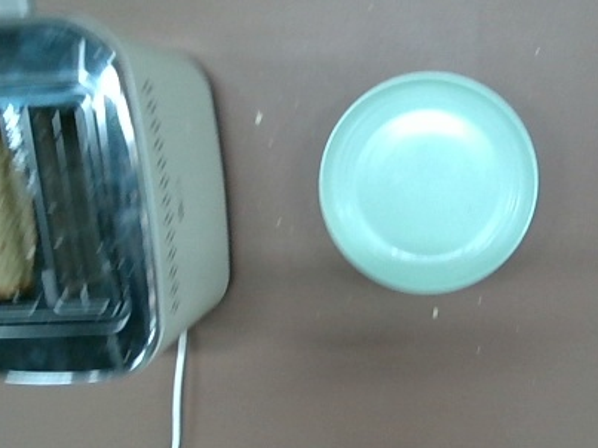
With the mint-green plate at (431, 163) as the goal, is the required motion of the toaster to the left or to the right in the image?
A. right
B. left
A
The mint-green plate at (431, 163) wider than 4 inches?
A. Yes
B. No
A
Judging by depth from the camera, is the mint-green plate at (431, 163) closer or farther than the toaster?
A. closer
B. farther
B
